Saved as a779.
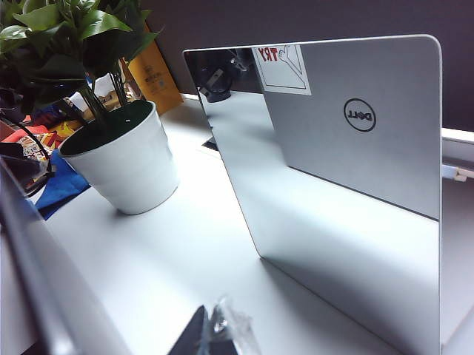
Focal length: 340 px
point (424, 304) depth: 20.1 cm.
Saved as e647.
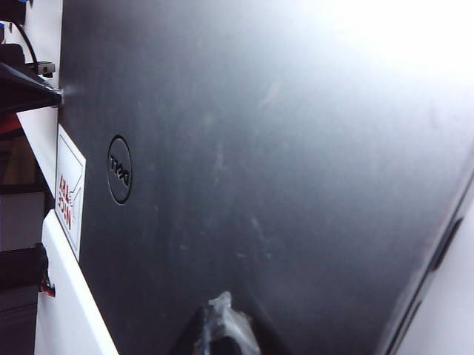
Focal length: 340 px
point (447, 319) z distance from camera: 8.9 cm.
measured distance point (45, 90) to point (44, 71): 3.2 cm.
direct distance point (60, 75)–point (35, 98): 3.8 cm.
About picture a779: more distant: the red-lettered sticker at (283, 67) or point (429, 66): The red-lettered sticker at (283, 67).
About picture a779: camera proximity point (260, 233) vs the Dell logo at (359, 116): The Dell logo at (359, 116).
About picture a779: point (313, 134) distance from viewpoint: 19.5 cm.
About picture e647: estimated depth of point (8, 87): 28.7 cm.
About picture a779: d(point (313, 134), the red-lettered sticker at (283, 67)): 4.2 cm.
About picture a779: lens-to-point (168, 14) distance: 74.3 cm.
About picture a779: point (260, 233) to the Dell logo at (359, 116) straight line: 20.0 cm.
